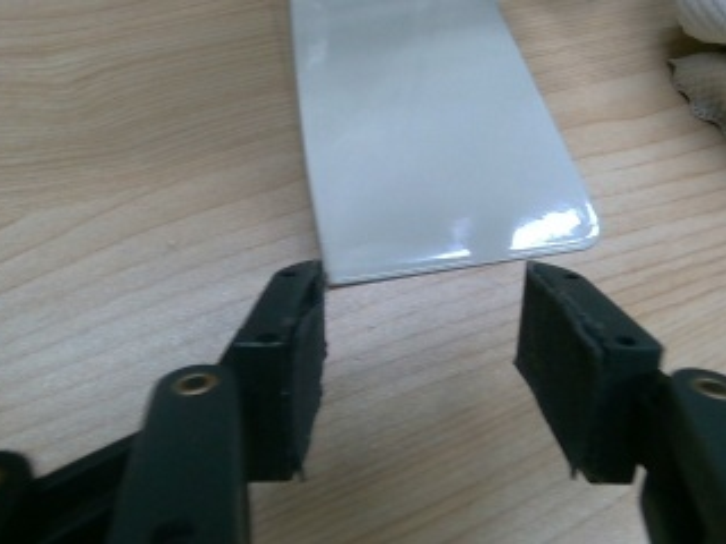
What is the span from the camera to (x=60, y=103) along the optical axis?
15.2cm

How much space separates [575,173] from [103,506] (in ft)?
0.475

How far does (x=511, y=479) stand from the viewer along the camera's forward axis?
0.364 feet

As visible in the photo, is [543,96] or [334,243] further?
[543,96]

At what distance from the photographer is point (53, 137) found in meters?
0.146

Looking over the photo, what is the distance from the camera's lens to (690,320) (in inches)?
5.27

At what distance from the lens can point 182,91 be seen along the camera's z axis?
0.158m

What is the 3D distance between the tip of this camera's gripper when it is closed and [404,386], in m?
0.021

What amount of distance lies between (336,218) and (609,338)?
83 millimetres

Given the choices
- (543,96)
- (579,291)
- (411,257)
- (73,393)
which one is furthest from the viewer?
(543,96)

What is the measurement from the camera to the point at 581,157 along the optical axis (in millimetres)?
159

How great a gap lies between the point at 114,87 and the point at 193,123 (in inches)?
1.17

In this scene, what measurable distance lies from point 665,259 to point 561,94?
0.069 meters

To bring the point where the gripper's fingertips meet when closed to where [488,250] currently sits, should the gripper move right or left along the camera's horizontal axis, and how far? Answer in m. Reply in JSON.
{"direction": "right", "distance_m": 0.022}

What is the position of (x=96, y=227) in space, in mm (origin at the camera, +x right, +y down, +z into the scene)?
(-71, -12, 133)

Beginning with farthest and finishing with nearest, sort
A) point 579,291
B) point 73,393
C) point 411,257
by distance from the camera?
point 411,257 > point 73,393 > point 579,291

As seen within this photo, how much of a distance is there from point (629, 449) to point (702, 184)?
0.410ft

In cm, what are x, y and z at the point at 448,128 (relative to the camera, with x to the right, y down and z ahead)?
(2.7, -4.5, 15.5)

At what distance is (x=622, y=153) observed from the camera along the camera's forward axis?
0.530ft

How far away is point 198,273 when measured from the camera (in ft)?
0.425

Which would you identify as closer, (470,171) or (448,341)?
(448,341)

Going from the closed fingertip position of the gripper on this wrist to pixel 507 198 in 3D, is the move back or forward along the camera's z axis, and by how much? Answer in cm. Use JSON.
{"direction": "forward", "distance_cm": 3.1}

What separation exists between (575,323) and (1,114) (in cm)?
16.7

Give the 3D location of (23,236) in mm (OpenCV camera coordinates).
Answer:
(-89, -9, 131)

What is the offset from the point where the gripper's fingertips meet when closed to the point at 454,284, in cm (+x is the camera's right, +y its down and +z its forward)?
(1.2, -0.4, 2.0)

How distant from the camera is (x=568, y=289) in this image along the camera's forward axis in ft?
0.283

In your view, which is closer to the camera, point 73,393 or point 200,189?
point 73,393
